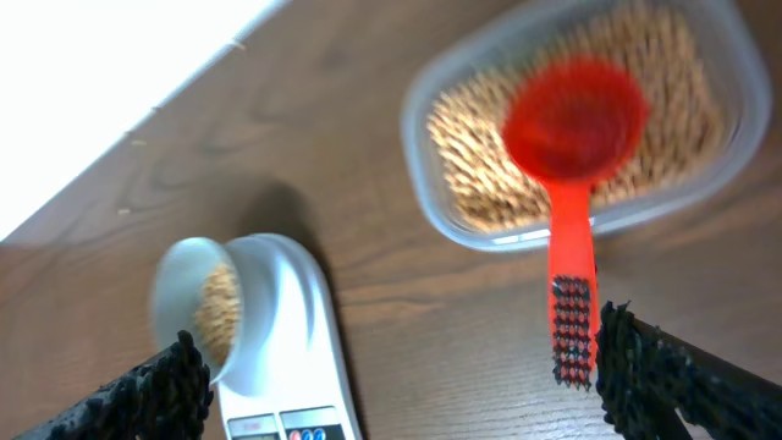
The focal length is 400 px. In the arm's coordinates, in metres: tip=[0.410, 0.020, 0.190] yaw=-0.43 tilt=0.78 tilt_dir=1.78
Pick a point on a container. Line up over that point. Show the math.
Container: pixel (515, 36)
Spot straight below the gripper: (543, 314)
Gap right in the image ≈ 0.008 m, after correcting for the viewing angle (in raw pixels, the point is left of the landing spot)
Gap up in the image ≈ 0.157 m
Image right, in the arm's axes = (cos(yaw), sin(yaw)) = (cos(-0.43), sin(-0.43)) = (0.909, -0.417)
Image up, in the arm's axes = (-sin(yaw), cos(yaw)) = (0.417, 0.909)
Move = gap right * image right + gap up * image up = 0.008 * (0.909, -0.417) + 0.157 * (0.417, 0.909) = (0.073, 0.139) m
Goal = tip + move = (0.410, 0.020) + (0.073, 0.139) = (0.483, 0.159) m
Distance to move = sqrt(0.073^2 + 0.139^2) = 0.157 m
Already lined up (within 0.02 m)? 0.157 >= 0.02, so no
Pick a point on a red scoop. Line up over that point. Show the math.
Red scoop: pixel (579, 111)
Spot straight below the gripper: (543, 314)
Gap right in the image ≈ 0.037 m
Gap up in the image ≈ 0.106 m
Image right, in the arm's axes = (cos(yaw), sin(yaw)) = (cos(-0.43), sin(-0.43)) = (0.909, -0.417)
Image up, in the arm's axes = (-sin(yaw), cos(yaw)) = (0.417, 0.909)
Move = gap right * image right + gap up * image up = 0.037 * (0.909, -0.417) + 0.106 * (0.417, 0.909) = (0.078, 0.081) m
Goal = tip + move = (0.410, 0.020) + (0.078, 0.081) = (0.488, 0.101) m
Distance to move = sqrt(0.078^2 + 0.081^2) = 0.112 m
Already lined up (within 0.02 m)? 0.112 >= 0.02, so no
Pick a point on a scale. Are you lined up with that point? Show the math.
Scale: pixel (284, 389)
Spot straight below the gripper: (543, 314)
Gap right in the image ≈ -0.213 m
Gap up in the image ≈ -0.070 m
Image right, in the arm's axes = (cos(yaw), sin(yaw)) = (cos(-0.43), sin(-0.43)) = (0.909, -0.417)
Image up, in the arm's axes = (-sin(yaw), cos(yaw)) = (0.417, 0.909)
Move = gap right * image right + gap up * image up = -0.213 * (0.909, -0.417) + (-0.070) * (0.417, 0.909) = (-0.223, 0.025) m
Goal = tip + move = (0.410, 0.020) + (-0.223, 0.025) = (0.187, 0.045) m
Distance to move = sqrt((-0.223)^2 + 0.025^2) = 0.224 m
Lined up (within 0.02 m)? 0.224 >= 0.02, so no
